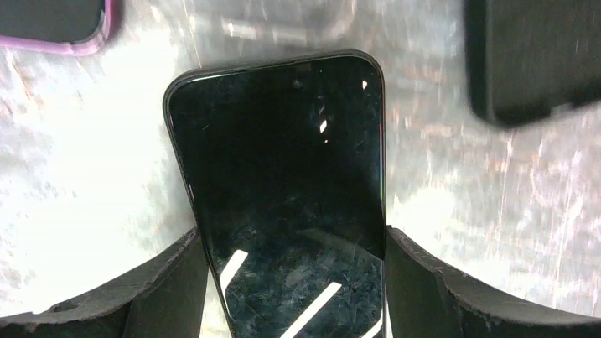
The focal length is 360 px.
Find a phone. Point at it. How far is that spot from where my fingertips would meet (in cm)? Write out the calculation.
Where the fingertips would meet: pixel (298, 236), depth ≈ 14.9 cm
Phone: pixel (275, 123), depth ≈ 12.2 cm
Ahead = object depth − fingertip depth = 12.2 − 14.9 = -2.7 cm
Right of the fingertips ≈ -0.7 cm
Down from the fingertips ≈ -4.1 cm
Total distance = √(ahead² + right² + down²) = √((-2.7)² + (-0.7)² + (-4.1)²) = 5.0 cm
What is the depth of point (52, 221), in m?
0.14
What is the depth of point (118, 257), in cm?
14.8
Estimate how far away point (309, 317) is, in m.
0.15
